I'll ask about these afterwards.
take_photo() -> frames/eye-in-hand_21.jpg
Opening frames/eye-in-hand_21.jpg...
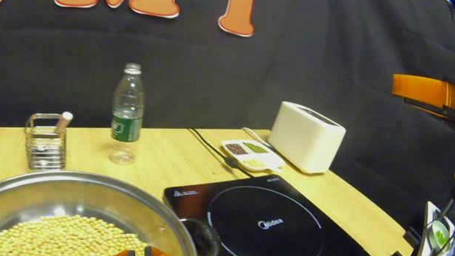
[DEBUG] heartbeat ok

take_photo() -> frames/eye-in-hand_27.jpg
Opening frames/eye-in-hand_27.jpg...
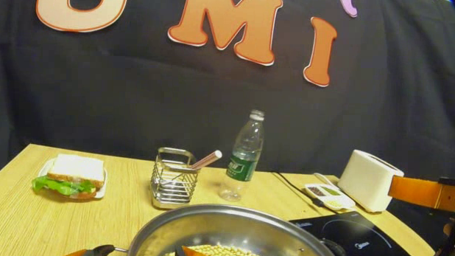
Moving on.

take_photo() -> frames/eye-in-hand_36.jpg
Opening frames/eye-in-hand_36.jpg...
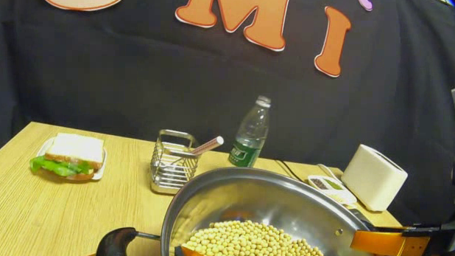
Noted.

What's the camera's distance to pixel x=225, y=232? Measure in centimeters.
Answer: Pixel x=225, y=232 sits about 25.8 cm away.
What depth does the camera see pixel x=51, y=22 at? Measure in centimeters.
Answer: 46.4 cm or so.
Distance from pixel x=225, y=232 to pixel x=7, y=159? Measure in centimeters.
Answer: It comes to 41.3 cm.
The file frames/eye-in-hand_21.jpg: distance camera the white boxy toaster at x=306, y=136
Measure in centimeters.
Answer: Approximately 62.8 cm.
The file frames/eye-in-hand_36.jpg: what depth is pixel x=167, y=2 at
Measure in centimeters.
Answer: Maybe 57.0 cm.
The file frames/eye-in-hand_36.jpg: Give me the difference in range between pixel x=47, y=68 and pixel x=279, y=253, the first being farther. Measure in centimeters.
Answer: About 26.4 cm.
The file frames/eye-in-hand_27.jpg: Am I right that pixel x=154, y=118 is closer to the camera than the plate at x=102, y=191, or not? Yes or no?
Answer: No
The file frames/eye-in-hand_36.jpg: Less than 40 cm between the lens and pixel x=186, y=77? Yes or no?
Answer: No
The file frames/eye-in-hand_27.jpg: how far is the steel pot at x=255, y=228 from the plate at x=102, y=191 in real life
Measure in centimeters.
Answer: 28.6 cm or so.
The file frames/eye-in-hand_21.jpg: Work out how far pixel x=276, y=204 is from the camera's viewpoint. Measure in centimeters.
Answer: Pixel x=276, y=204 sits about 38.8 cm away.
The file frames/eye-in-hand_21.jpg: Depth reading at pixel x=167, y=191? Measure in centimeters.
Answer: I'd estimate 33.6 cm.
